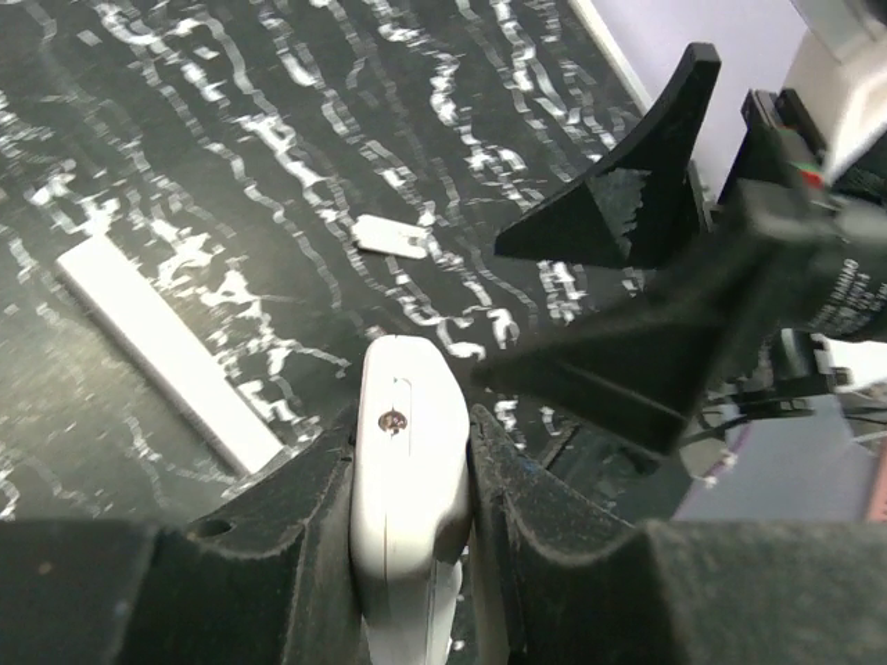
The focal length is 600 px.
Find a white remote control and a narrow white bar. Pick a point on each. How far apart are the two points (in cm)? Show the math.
White remote control: pixel (409, 502), depth ≈ 10.1 cm
Narrow white bar: pixel (136, 317), depth ≈ 31.3 cm
Offset across the image ≈ 15.4 cm
Depth offset = 31.3 - 10.1 = 21.2 cm
Straight-line distance = sqrt(offset across the image^2 + depth offset^2) = sqrt(15.4^2 + 21.2^2) = 26.2 cm
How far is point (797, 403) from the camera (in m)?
0.454
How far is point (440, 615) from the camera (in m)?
0.113
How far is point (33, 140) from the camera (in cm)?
33.0
